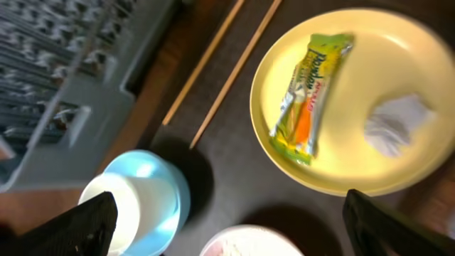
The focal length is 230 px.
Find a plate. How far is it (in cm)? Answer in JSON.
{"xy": [399, 63], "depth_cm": 22.5}
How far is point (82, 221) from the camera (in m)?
0.075
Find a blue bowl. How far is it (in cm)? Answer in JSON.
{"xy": [138, 163], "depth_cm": 27.4}
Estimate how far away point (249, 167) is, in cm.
26.7
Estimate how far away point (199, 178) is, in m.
0.287
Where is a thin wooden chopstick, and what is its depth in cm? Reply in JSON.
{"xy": [269, 15], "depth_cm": 28.0}
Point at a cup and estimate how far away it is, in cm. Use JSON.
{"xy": [144, 195], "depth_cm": 22.2}
